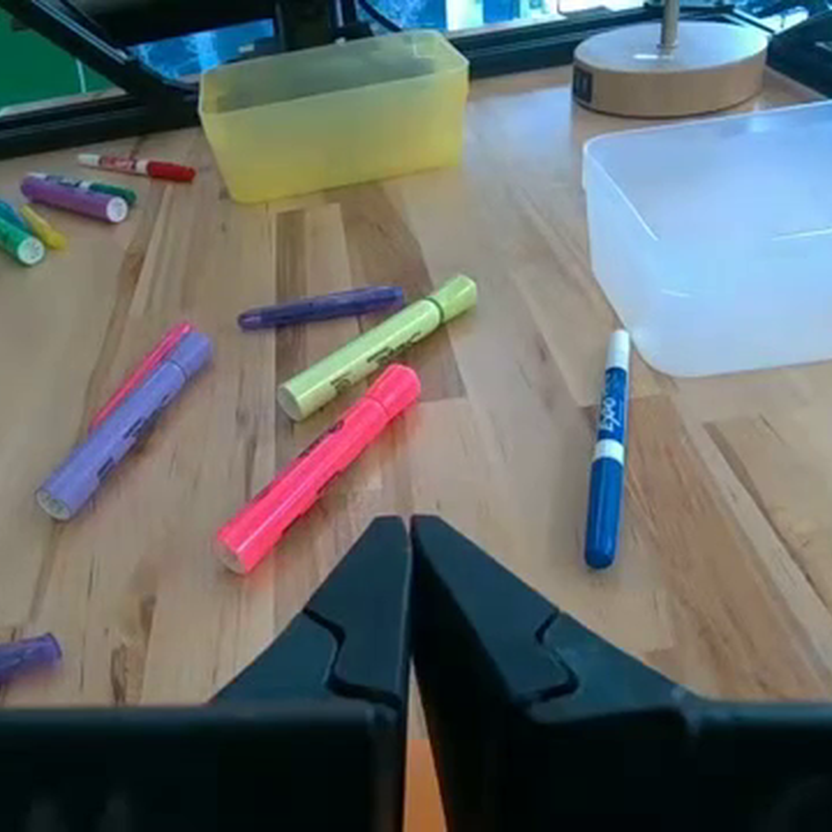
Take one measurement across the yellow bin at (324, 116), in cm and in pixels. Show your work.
Real span ~ 18.0 cm
Edges: (209, 139), (466, 92)
Span in the image = sqrt((466 - 209)**2 + (139 - 92)**2) = 261 px
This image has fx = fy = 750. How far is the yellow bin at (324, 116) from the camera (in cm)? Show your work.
Distance = focal length * real span / span in the image = 750 * 18.0 / 261 = 51.7 cm
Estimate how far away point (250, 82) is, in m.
0.616
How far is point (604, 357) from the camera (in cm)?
34.4
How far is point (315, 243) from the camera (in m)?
0.474
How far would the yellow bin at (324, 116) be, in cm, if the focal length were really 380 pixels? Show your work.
Distance = focal length * real span / span in the image = 380 * 18.0 / 261 = 26.2 cm
